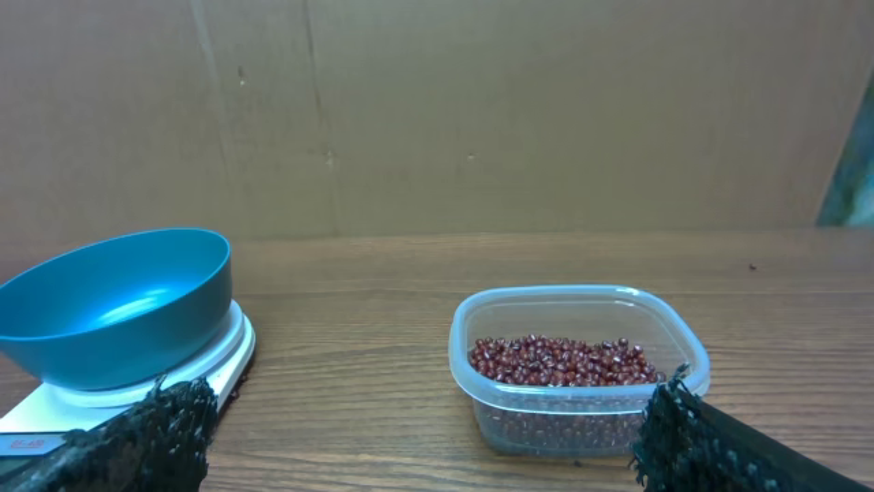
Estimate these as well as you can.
Please report the distance between the lens and the teal bowl at 123,301. Round it. around 0.41 m
Please report the distance between the lens and the white scale at 219,358. Round it. around 0.36 m
Please report the distance between the lens and the dark red beans at 560,361. Round it. around 0.32 m
How far does the white scale at 219,358 sit to either side of the jaws? Round it. 0.17 m to the left
Q: lateral offset of the dark red beans at 560,361 from the end effector's fingertips. Round it. 0.09 m to the right
